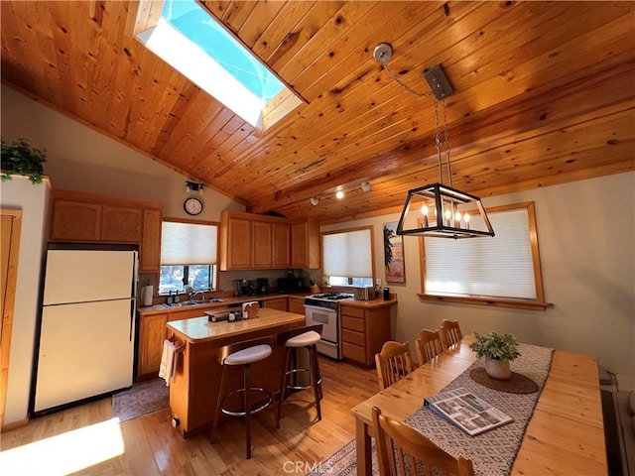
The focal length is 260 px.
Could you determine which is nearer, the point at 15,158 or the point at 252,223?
the point at 15,158

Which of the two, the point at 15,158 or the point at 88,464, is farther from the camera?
the point at 15,158

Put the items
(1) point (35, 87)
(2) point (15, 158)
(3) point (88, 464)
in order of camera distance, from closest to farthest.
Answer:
(3) point (88, 464) < (2) point (15, 158) < (1) point (35, 87)

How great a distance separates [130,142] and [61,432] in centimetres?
355

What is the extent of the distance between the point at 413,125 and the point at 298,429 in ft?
9.57

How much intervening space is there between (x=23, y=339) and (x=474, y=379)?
390cm

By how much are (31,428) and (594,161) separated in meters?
5.71

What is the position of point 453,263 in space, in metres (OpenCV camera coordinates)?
(1.79, 0.33, 3.40)

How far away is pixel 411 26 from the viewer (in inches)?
62.9

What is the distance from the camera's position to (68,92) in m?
3.09

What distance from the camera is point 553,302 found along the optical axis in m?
2.67

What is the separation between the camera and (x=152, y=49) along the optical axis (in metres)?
2.26

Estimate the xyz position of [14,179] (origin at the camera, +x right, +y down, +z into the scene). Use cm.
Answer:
(-291, -56, 248)

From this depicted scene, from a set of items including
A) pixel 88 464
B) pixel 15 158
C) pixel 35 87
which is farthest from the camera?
pixel 35 87

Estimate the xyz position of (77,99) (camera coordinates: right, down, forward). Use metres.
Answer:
(-2.94, -1.70, 3.18)

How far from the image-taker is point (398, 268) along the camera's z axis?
393 cm

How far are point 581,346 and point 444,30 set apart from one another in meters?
3.08

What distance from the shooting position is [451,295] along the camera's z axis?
337cm

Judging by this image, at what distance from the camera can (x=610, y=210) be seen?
2.39 m

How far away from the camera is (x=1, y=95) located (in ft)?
10.4

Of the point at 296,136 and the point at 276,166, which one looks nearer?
the point at 296,136

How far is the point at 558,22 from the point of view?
1.46 metres

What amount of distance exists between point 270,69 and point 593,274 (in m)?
3.46
